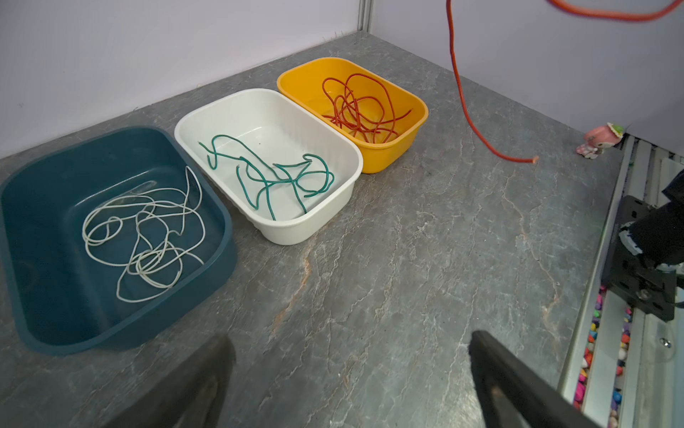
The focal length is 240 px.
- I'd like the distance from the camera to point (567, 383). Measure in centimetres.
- 24.4 centimetres.
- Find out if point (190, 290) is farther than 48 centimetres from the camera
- No.
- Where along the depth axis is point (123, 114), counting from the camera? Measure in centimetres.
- 43.1 centimetres.
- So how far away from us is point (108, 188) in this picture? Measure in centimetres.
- 32.6 centimetres.
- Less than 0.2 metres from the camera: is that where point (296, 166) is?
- No.
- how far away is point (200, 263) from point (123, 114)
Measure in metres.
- 0.351 metres.
